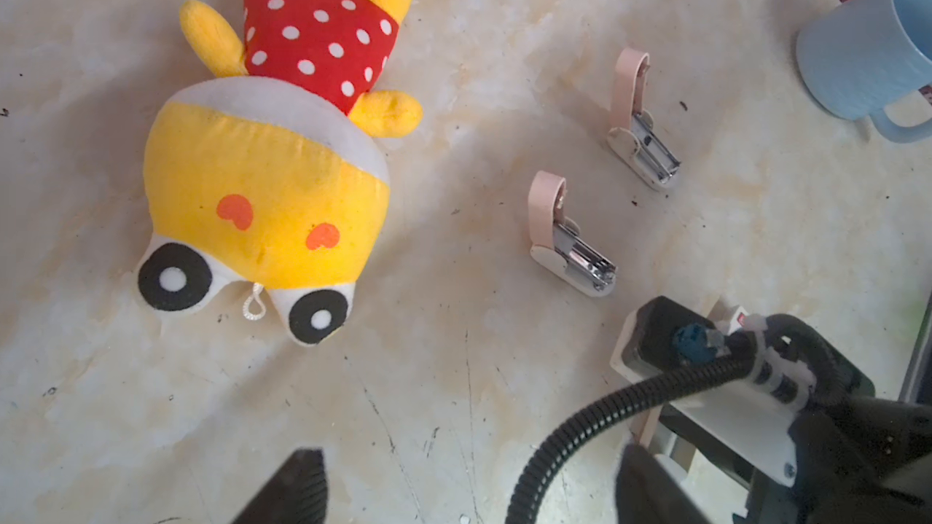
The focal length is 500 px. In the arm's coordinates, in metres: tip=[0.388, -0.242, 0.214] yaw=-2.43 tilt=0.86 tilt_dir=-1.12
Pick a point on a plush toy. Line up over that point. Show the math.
Plush toy: pixel (267, 185)
Going straight down, the gripper lands at: (361, 424)
Offset right in the picture ≈ -0.056 m
Offset up in the picture ≈ 0.096 m
Picture right, in the arm's axes = (cos(yaw), sin(yaw)) = (cos(-2.43), sin(-2.43)) = (-0.757, -0.653)
Picture up, in the arm's axes = (-sin(yaw), cos(yaw)) = (0.653, -0.757)
Move = offset right × picture right + offset up × picture up = -0.056 × (-0.757, -0.653) + 0.096 × (0.653, -0.757) = (0.105, -0.036) m
Target = tip + move = (0.388, -0.242) + (0.105, -0.036) = (0.493, -0.278) m
Length of the move = √(0.105² + (-0.036)²) = 0.111 m
Lined up before moving (within 0.02 m)? 0.111 ≥ 0.02, so no
